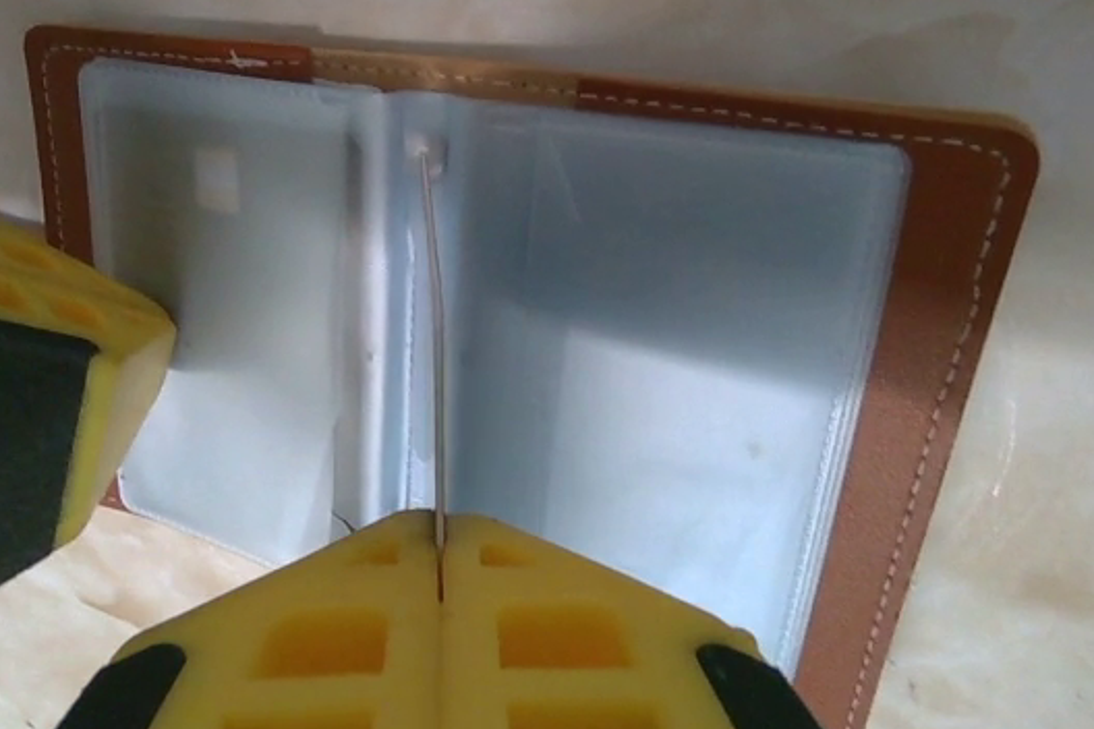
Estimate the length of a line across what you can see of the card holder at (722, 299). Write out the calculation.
Real size ~ 16.0 cm
Edge pixels: (42, 164), (953, 436)
Size in the image = sqrt((953 - 42)**2 + (436 - 164)**2) = 951 px
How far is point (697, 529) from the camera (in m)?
0.133
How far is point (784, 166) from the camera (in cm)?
11.2
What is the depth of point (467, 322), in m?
0.124
